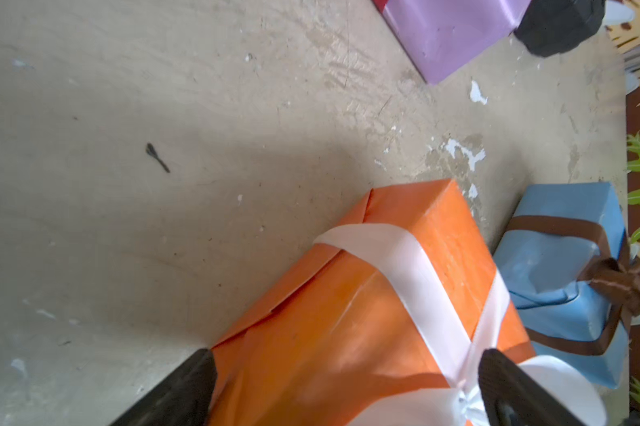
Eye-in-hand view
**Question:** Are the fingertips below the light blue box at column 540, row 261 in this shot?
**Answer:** Yes.

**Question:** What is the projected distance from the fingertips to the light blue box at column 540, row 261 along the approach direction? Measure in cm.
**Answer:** Around 13.4 cm.

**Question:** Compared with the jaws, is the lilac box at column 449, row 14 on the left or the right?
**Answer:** Right.

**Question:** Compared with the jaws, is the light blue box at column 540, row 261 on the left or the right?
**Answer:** Right.

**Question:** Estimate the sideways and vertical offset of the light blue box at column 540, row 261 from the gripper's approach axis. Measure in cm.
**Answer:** 16.7 cm right; 5.7 cm down.

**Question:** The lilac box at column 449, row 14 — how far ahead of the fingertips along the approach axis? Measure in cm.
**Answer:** Around 16.3 cm.

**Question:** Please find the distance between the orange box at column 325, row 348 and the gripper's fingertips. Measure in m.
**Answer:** Around 0.012 m.

